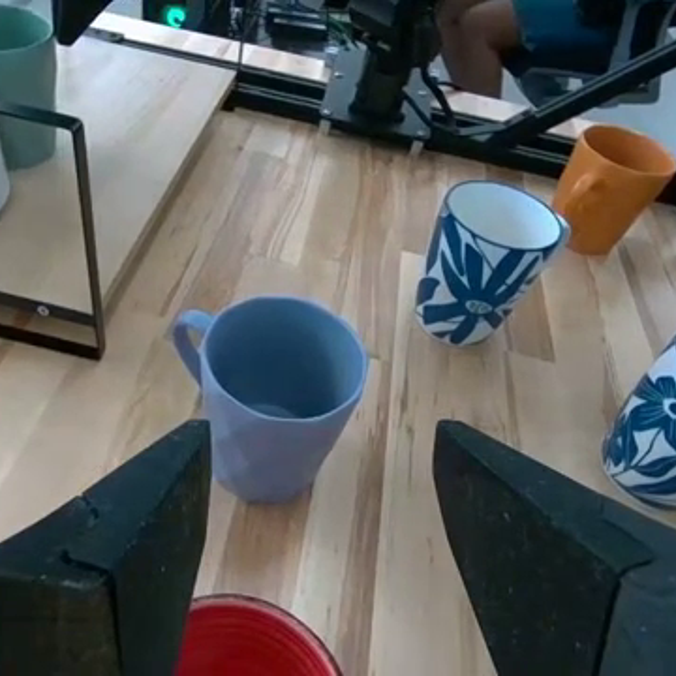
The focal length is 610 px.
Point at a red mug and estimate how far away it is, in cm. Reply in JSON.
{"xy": [248, 639], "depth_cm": 23.8}
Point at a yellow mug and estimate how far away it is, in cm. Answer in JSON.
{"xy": [620, 168], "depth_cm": 53.0}
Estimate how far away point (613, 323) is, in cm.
53.5
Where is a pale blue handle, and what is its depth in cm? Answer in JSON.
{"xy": [194, 320], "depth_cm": 35.0}
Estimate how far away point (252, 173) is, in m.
0.618
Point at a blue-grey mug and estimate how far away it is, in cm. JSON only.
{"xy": [278, 359], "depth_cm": 37.3}
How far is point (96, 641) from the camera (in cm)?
5.2
